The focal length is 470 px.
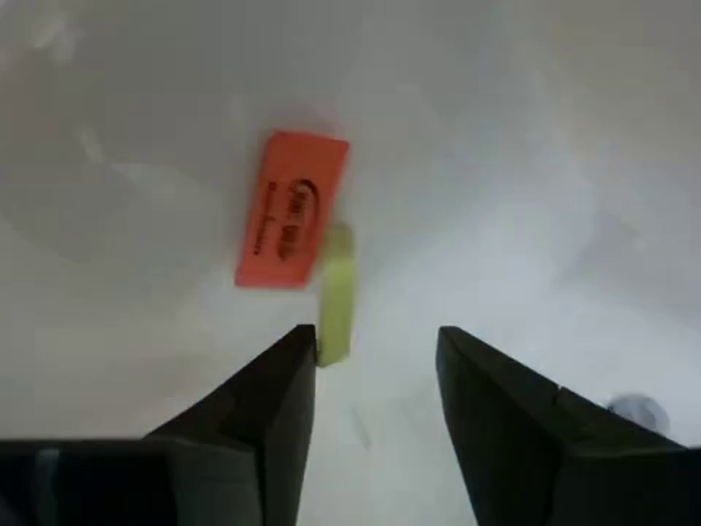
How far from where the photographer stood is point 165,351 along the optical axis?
5.72 inches

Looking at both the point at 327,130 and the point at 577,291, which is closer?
the point at 327,130

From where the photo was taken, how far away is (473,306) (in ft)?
0.607

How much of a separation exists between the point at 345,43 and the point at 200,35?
0.033m

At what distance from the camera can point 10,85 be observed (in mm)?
92

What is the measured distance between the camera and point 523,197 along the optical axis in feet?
0.527

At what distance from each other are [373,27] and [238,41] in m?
0.031

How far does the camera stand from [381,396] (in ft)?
0.658

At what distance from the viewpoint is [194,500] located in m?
0.037

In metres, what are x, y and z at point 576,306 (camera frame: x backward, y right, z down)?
(-0.211, 0.100, 0.019)

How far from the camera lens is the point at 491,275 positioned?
0.585 ft

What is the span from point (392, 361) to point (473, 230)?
0.063m

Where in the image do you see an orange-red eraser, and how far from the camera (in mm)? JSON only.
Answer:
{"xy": [292, 209], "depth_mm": 126}

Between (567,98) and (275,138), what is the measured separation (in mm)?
90

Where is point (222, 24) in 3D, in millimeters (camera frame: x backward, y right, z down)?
(-99, -27, -50)

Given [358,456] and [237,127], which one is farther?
[358,456]

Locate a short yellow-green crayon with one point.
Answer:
(338, 297)

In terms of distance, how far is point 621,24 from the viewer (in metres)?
0.134

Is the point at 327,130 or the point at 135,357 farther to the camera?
the point at 135,357
